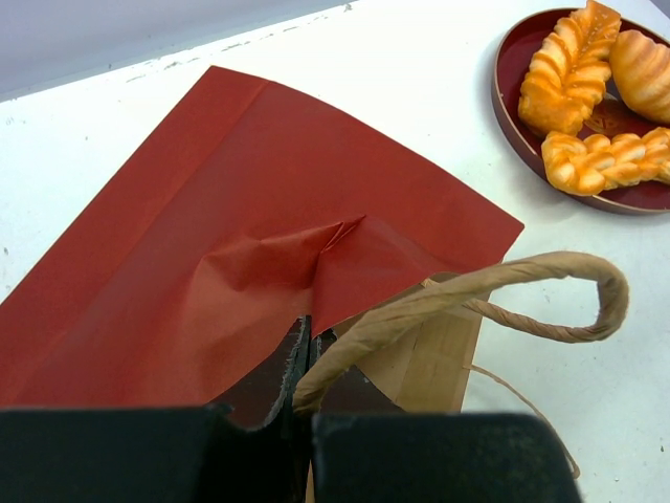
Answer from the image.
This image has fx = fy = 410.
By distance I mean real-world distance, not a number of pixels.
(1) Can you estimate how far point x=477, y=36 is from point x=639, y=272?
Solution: about 346mm
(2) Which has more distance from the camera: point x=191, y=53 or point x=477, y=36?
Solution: point x=477, y=36
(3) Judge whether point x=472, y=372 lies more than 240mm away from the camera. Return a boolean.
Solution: true
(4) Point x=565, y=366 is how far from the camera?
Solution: about 376mm
